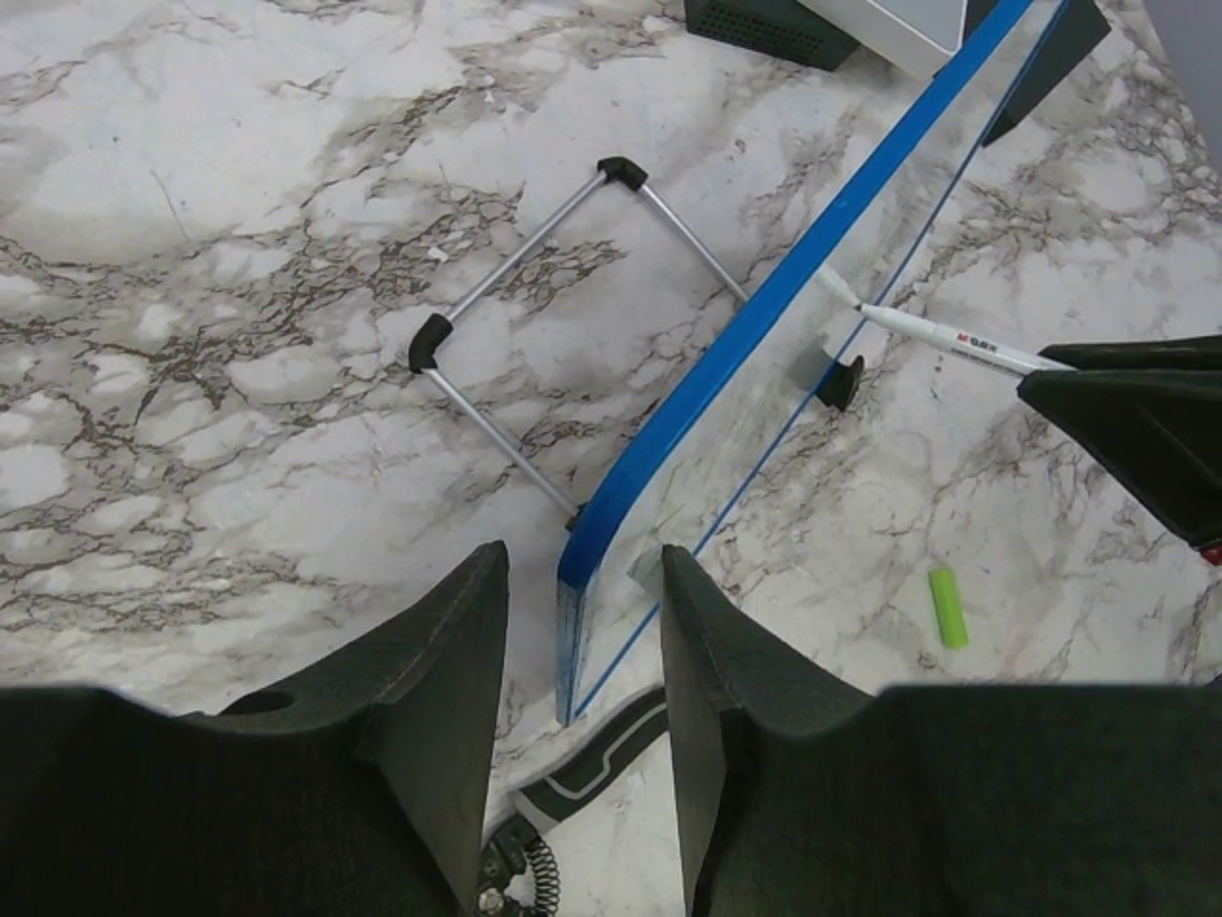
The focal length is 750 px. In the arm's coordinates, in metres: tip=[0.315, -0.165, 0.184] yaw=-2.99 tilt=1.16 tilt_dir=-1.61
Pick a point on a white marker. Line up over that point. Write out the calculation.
White marker: at (948, 339)
Going straight down, the gripper lands at: (583, 562)
Offset right in the picture ≈ 0.169 m
Offset up in the picture ≈ 0.099 m
Picture right, in the arm's axes = (cos(yaw), sin(yaw)) = (cos(-2.99), sin(-2.99)) = (-0.989, -0.151)
Picture up, in the arm's axes = (-sin(yaw), cos(yaw)) = (0.151, -0.989)
Move = offset right × picture right + offset up × picture up = 0.169 × (-0.989, -0.151) + 0.099 × (0.151, -0.989) = (-0.152, -0.123) m
Target = tip + move = (0.315, -0.165) + (-0.152, -0.123) = (0.163, -0.288) m
Distance to move = √((-0.152)² + (-0.123)²) = 0.196 m
Lined up before moving (within 0.02 m)? 0.196 ≥ 0.02, so no
